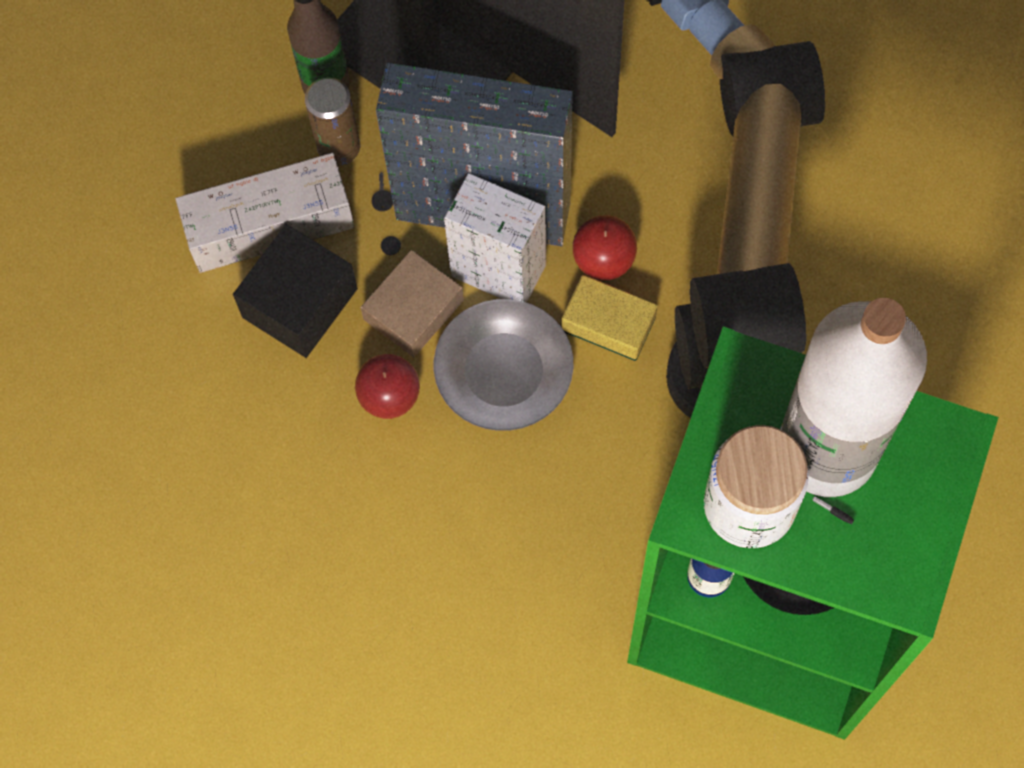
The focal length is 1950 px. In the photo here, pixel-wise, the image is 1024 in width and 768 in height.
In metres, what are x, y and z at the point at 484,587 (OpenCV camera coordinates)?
(-0.031, 0.230, 2.201)

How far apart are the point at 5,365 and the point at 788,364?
1.024 meters

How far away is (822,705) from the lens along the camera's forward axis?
7.013 ft

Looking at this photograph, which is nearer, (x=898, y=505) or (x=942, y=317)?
(x=898, y=505)

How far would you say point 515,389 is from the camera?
2.275 m

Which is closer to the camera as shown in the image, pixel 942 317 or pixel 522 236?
pixel 522 236

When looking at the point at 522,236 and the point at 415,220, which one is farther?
the point at 415,220

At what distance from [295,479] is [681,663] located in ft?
1.605

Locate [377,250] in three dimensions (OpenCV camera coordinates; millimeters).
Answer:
(-162, -160, 2342)

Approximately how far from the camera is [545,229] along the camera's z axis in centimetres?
229.9

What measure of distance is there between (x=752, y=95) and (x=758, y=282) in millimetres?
291

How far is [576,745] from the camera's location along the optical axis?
2.140 meters

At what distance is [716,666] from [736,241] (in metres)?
0.479

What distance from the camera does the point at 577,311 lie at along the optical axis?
89.26 inches

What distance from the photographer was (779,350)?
1.724 m

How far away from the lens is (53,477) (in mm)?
2255

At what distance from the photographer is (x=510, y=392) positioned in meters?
2.274
